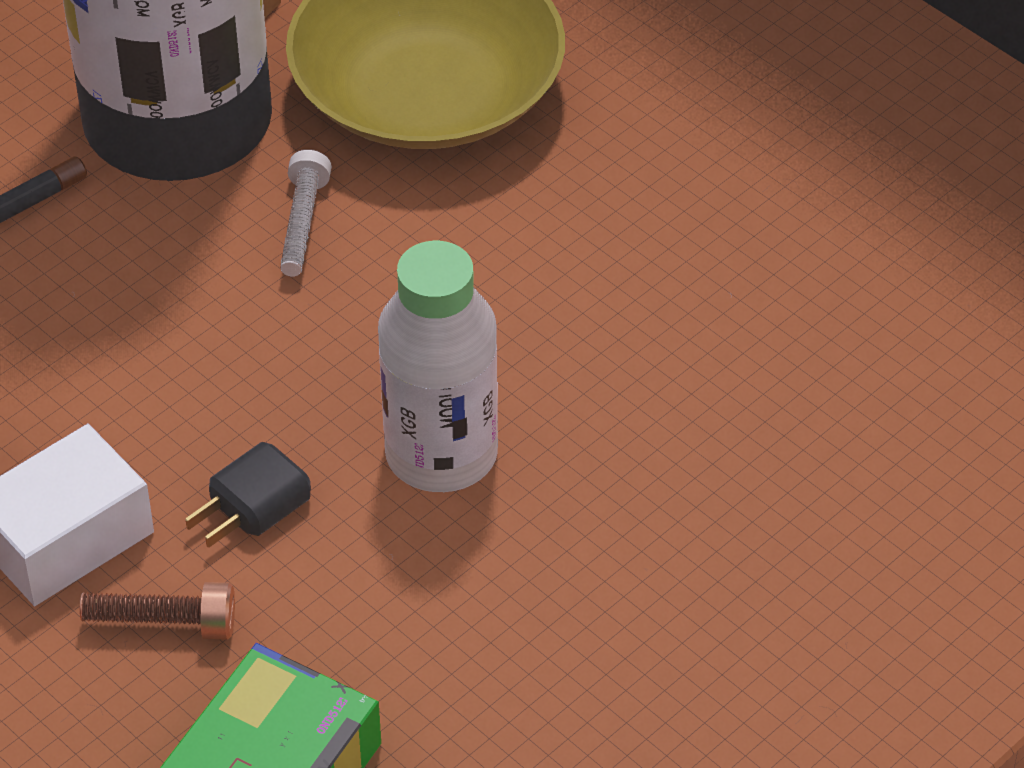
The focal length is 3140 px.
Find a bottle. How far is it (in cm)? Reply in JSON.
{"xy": [438, 372], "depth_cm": 125.1}
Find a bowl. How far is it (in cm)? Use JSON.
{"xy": [425, 65], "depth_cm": 146.9}
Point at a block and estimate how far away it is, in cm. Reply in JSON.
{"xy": [69, 513], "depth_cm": 126.0}
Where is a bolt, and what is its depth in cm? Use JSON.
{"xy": [307, 182], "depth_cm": 140.6}
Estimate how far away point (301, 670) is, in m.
1.214
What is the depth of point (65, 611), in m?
1.271
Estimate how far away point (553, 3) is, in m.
1.455
